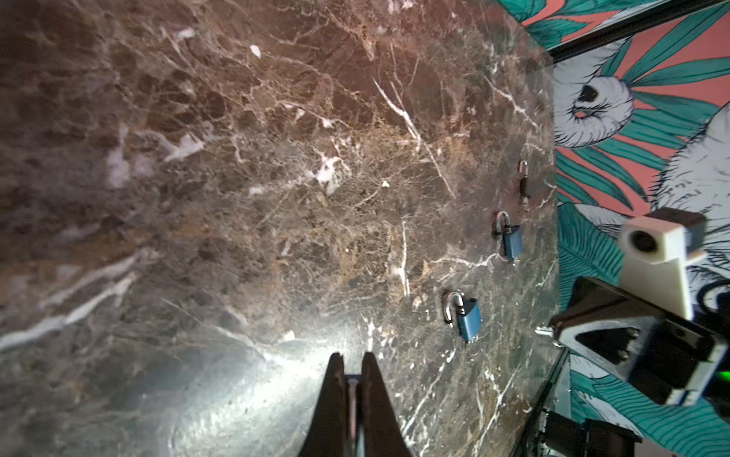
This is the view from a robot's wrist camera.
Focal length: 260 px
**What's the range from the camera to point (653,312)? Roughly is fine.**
About 22 cm

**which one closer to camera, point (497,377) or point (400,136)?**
Point (400,136)

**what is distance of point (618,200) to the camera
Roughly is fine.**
About 63 cm

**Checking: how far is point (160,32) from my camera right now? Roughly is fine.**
About 13 cm

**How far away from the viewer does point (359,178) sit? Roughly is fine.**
About 22 cm

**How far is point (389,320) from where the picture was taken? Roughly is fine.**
About 24 cm

